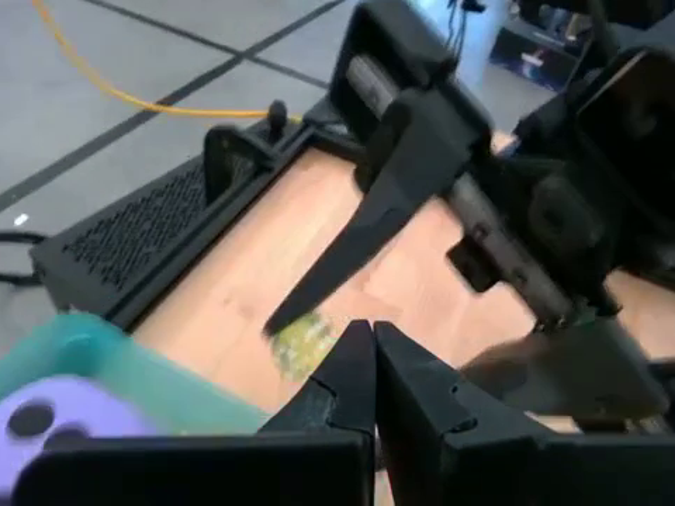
What's the range from the camera to the purple die at pixel <3, 436>? (in centimetres) A rough figure will do. Write numbers in words.
=> sixteen centimetres
If I'm looking through this camera, how far away is the point at <267, 87>? (in centimetres) A rough figure will do. Write numbers in words.
=> two hundred fourteen centimetres
Now determine: the point at <117, 225> or the point at <138, 113>, which is farther from the camera?
=> the point at <138, 113>
Depth reading at the point at <10, 280>? (in centimetres) A rough figure will do. Write numbers in words.
=> one hundred twenty centimetres
